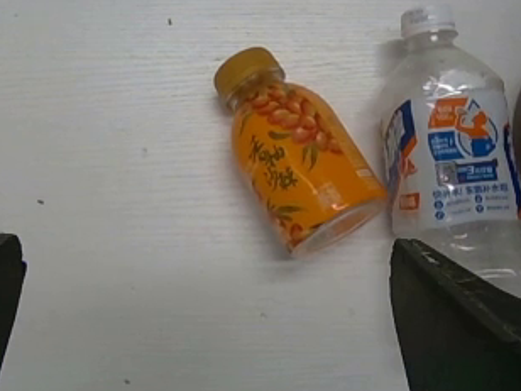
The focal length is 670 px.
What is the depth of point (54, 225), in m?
0.41
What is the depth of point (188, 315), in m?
0.40
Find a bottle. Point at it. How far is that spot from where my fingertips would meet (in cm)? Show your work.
Where the fingertips would meet: pixel (201, 254), depth ≈ 14.9 cm
Bottle: pixel (312, 180), depth ≈ 34.2 cm
Forward = object depth − fingertip depth = 34.2 − 14.9 = 19.3 cm
Right of the fingertips ≈ 5.0 cm
Down from the fingertips ≈ -1.6 cm
Total distance = √(forward² + right² + down²) = √(19.3² + 5.0² + (-1.6)²) = 20.0 cm
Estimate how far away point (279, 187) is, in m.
0.35
